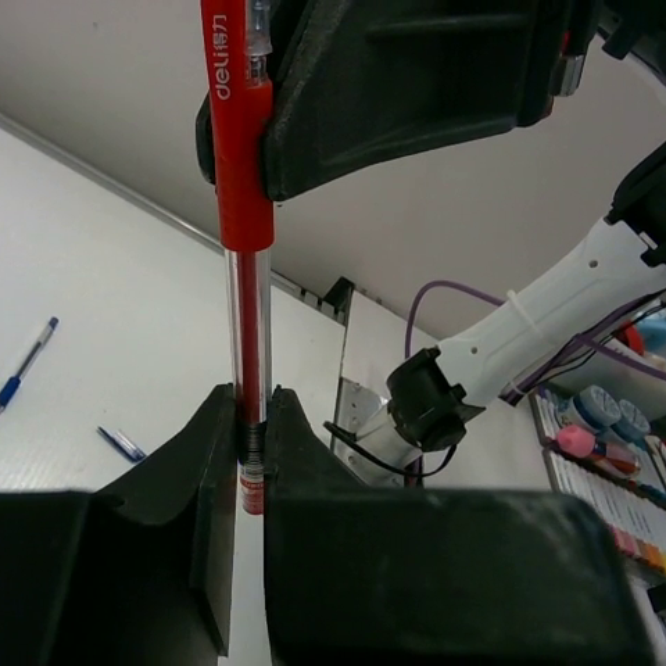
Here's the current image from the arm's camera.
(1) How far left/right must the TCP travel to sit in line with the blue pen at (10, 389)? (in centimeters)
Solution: 22.0 centimeters left
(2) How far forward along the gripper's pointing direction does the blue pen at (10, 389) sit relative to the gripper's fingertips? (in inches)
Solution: 7.2 inches
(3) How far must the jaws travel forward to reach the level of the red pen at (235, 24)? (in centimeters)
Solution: 0.6 centimeters
